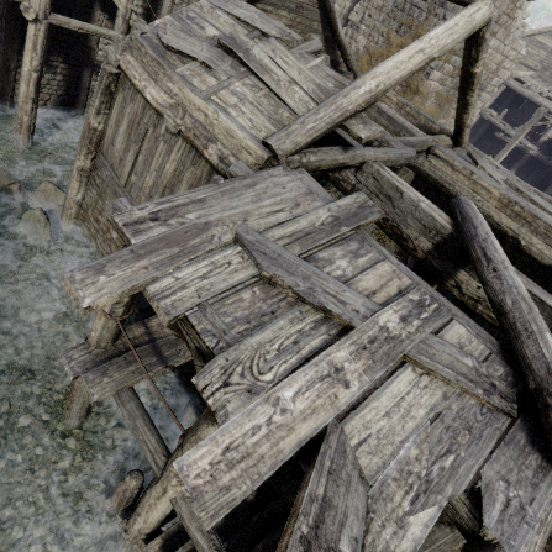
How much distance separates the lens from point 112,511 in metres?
6.65

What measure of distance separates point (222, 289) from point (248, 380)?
3.18ft

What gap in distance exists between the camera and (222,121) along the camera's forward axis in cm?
628

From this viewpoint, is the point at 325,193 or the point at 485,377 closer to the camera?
the point at 485,377

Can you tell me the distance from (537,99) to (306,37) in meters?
20.9

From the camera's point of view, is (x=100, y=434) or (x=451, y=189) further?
(x=451, y=189)

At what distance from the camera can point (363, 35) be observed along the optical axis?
1915 cm

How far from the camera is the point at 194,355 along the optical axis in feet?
13.5

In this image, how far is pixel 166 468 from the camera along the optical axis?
5.12 metres

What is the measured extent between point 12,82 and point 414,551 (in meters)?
16.4

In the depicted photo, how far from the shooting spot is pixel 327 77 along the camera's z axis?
6971 mm

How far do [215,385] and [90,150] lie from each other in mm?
7985

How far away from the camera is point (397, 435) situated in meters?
3.60

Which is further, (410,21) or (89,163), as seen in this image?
(410,21)

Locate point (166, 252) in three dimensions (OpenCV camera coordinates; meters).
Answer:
(-1.17, -0.26, 4.10)

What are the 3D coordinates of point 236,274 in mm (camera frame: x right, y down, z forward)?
(-425, -27, 4115)

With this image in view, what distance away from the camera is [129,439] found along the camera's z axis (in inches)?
305

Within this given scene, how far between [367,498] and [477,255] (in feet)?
13.3

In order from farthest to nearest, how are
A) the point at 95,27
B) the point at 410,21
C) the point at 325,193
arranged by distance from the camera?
the point at 410,21 > the point at 95,27 > the point at 325,193

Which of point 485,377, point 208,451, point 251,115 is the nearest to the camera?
point 208,451

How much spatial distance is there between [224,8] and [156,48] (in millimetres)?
1835

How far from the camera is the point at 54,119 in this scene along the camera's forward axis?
14.0 meters

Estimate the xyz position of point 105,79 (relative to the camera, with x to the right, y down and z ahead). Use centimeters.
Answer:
(-366, -422, 789)
